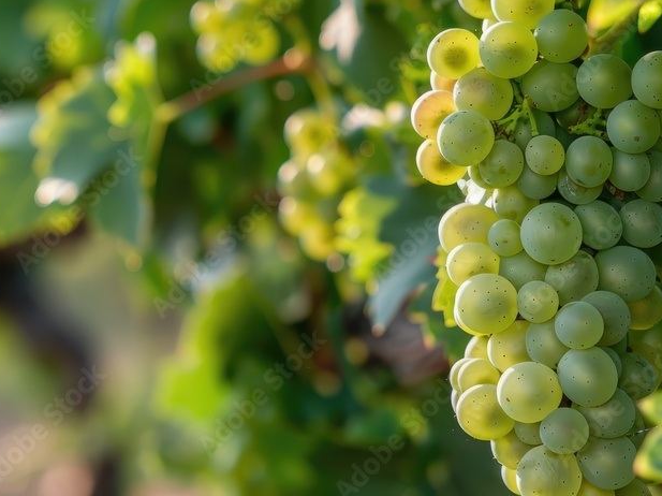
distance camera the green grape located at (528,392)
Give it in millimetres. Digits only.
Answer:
340
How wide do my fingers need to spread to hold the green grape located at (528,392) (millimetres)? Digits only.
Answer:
15
